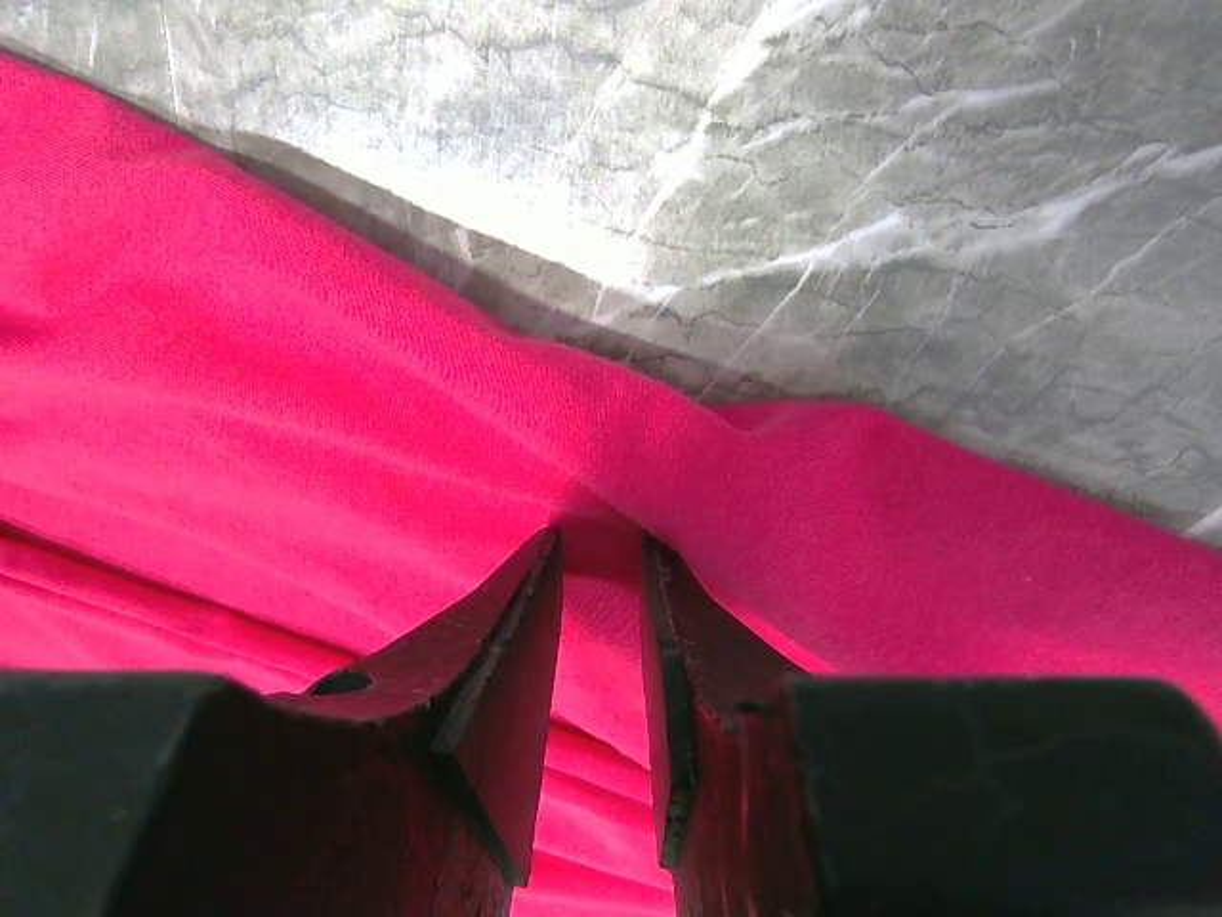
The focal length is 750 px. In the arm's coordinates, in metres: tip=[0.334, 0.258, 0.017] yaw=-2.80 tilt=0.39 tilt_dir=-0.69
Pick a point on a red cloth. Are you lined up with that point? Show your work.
Red cloth: pixel (256, 419)
Going straight down, the gripper lands at: (599, 548)
Offset right in the picture ≈ -0.064 m
Offset up in the picture ≈ 0.027 m
Picture right, in the arm's axes = (cos(yaw), sin(yaw)) = (cos(-2.80), sin(-2.80)) = (-0.942, -0.335)
Picture up, in the arm's axes = (-sin(yaw), cos(yaw)) = (0.335, -0.942)
Move = offset right * picture right + offset up * picture up = -0.064 * (-0.942, -0.335) + 0.027 * (0.335, -0.942) = (0.069, -0.004) m
Goal = tip + move = (0.334, 0.258) + (0.069, -0.004) = (0.403, 0.254) m
Length of the move = sqrt(0.069^2 + (-0.004)^2) = 0.069 m
Lined up (within 0.02 m)? 0.069 >= 0.02, so no
